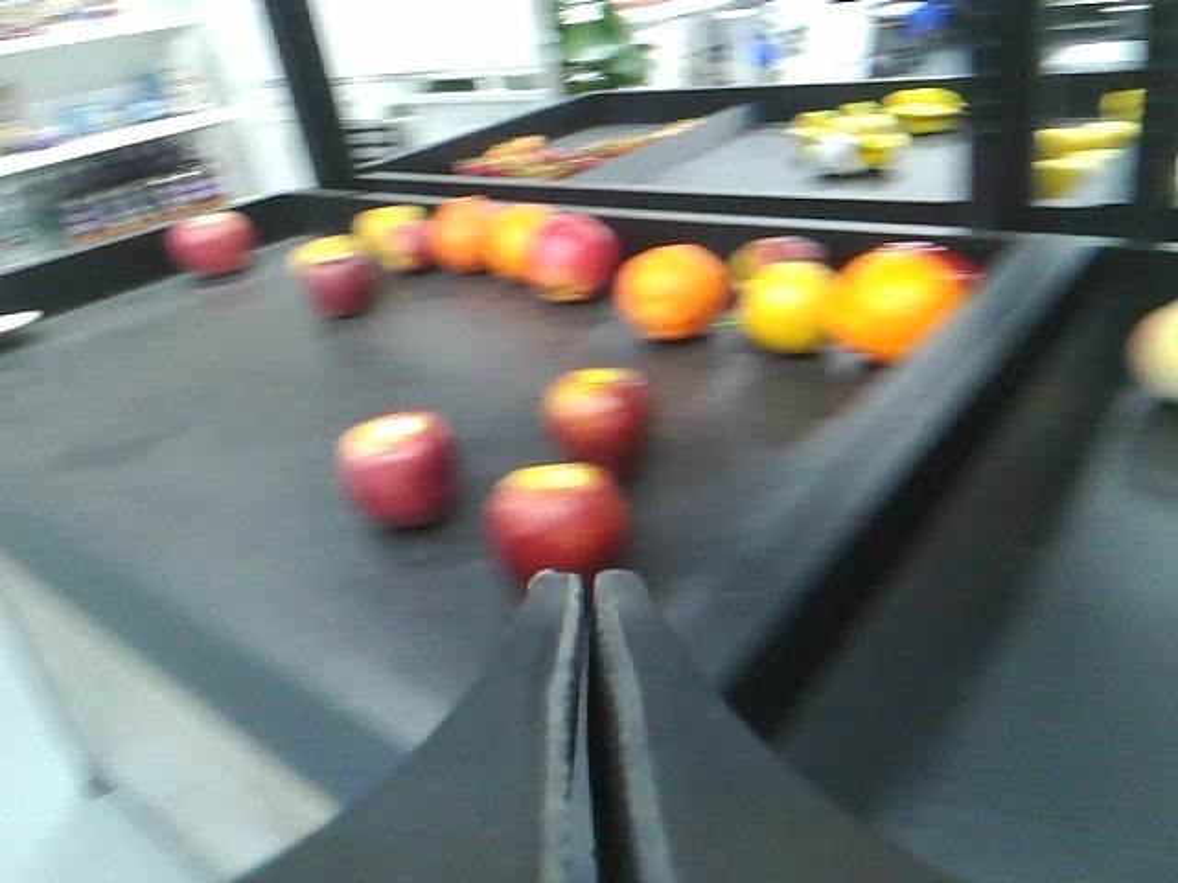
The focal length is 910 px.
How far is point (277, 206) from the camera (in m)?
1.51
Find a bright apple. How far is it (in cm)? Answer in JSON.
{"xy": [558, 516], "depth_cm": 51.6}
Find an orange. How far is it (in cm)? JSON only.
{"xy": [672, 289], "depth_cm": 86.7}
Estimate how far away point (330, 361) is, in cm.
98.2
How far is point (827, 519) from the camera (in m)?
0.48
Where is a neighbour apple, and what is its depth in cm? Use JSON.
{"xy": [394, 458], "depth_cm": 61.7}
